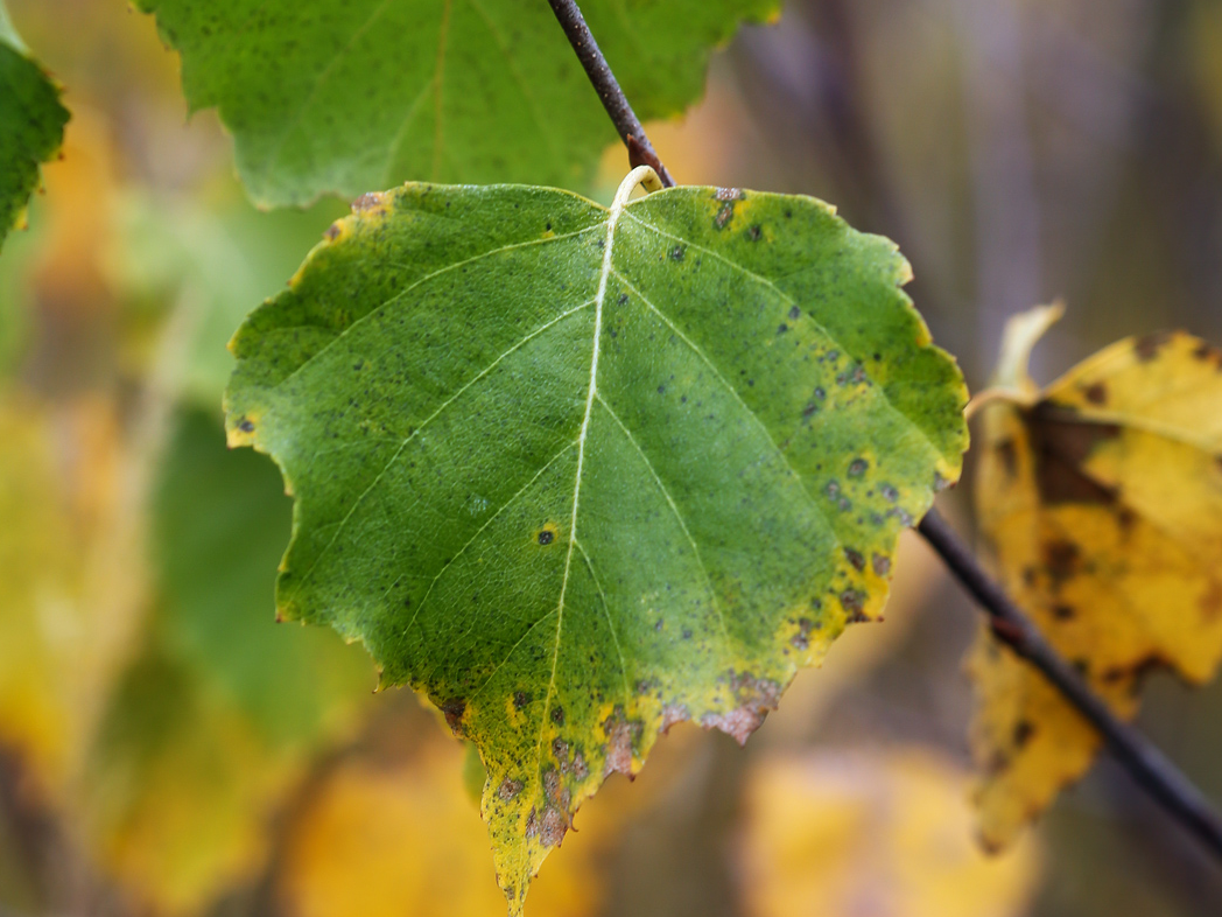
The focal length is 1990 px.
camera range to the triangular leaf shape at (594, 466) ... 13.1 centimetres.
